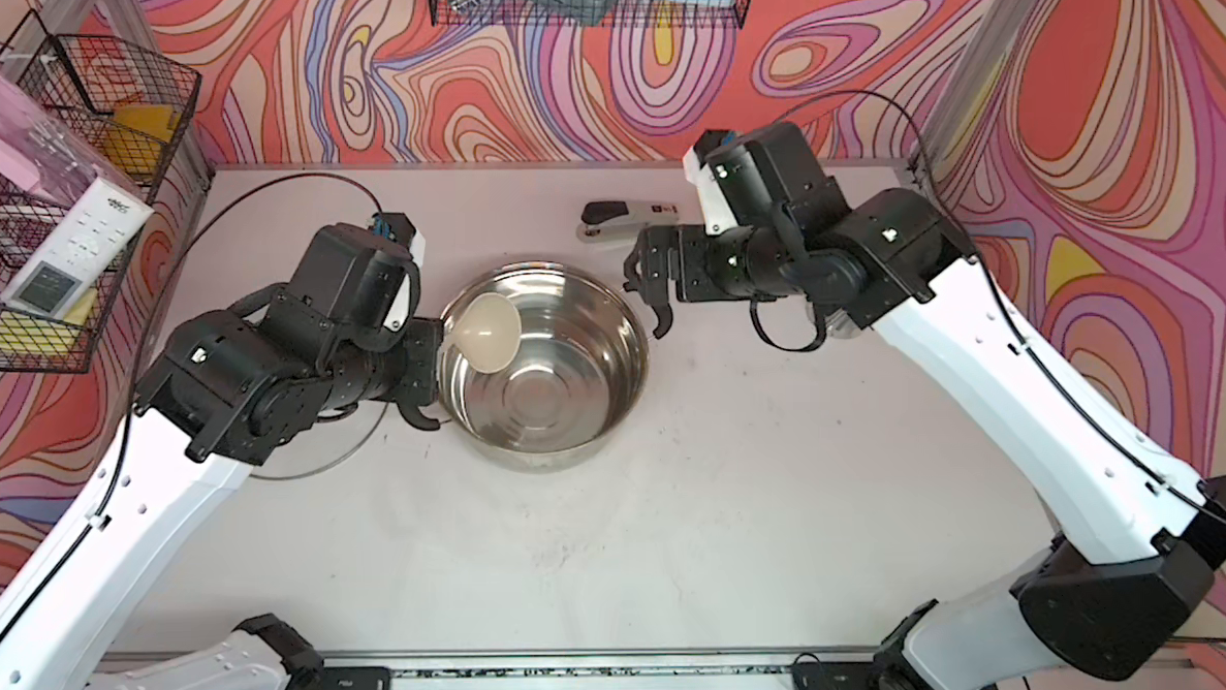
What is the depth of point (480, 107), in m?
1.184
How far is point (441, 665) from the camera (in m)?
0.781
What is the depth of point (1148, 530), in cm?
40.2
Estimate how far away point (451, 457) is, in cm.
90.9
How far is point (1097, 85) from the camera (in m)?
0.880
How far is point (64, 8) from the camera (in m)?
0.873
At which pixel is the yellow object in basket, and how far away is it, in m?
(135, 137), 0.790 m
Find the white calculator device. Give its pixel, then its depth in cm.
(56, 277), 70.2 cm
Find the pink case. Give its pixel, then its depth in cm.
(45, 148), 73.4 cm
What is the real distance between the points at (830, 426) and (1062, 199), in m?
0.404
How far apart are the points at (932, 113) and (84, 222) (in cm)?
117.5
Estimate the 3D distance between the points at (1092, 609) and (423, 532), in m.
0.629
